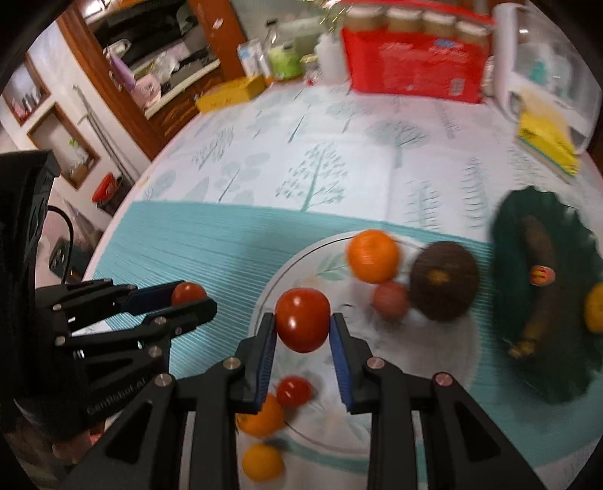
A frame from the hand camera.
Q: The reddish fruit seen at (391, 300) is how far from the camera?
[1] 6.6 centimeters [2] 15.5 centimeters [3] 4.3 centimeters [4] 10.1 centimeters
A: 2
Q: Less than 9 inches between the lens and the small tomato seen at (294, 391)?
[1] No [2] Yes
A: 2
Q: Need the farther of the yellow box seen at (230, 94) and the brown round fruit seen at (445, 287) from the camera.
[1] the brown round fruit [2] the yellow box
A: 2
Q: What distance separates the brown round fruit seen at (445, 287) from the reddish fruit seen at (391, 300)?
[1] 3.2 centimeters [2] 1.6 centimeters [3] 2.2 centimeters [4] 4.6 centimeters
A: 4
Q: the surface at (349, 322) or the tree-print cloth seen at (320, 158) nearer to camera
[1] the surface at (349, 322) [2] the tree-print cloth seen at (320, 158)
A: 1
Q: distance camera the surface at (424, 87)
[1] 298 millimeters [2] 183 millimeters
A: 1
